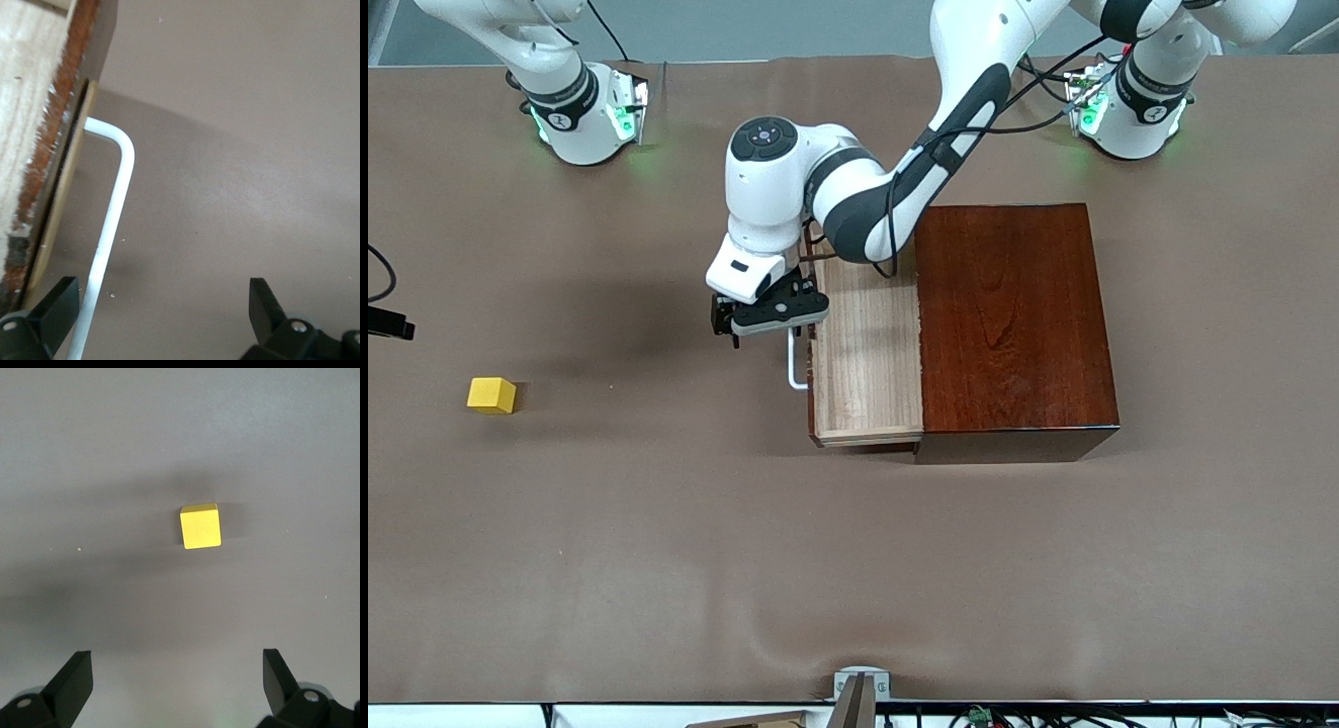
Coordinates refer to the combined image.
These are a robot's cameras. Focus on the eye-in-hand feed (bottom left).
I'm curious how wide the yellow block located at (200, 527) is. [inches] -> Close to 2.0 in.
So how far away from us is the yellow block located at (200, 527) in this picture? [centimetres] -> It's 38.3 cm away.
